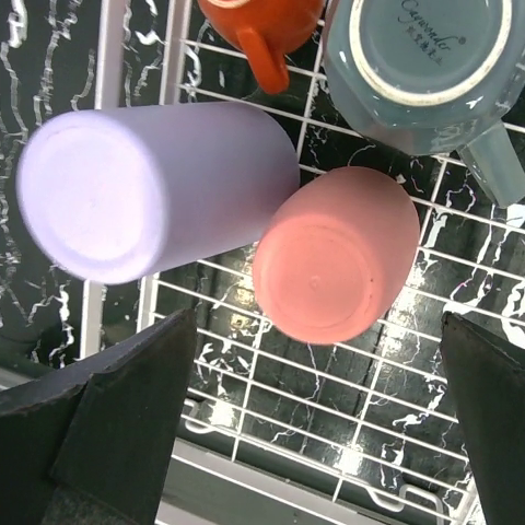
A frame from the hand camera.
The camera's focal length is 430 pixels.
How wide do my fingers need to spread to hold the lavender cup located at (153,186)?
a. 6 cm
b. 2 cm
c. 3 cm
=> a
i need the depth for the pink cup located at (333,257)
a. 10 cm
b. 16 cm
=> b
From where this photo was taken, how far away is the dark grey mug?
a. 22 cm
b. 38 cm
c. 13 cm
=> c
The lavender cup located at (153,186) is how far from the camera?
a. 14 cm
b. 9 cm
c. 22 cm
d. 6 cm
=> a
